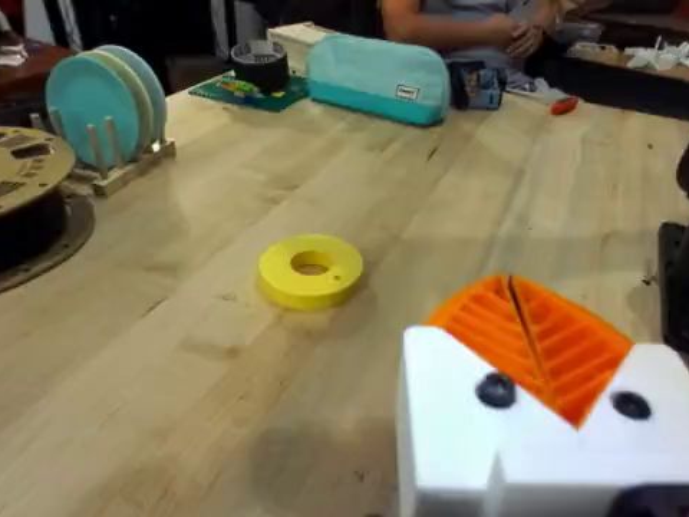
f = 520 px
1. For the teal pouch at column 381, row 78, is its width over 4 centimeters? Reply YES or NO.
YES
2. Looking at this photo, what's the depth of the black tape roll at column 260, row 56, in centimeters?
Around 81.2 centimeters
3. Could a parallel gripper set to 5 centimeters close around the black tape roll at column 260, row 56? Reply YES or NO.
NO
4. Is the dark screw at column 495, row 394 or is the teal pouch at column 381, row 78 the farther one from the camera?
The teal pouch
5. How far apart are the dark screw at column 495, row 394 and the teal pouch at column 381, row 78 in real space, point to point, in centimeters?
Around 72.0 centimeters
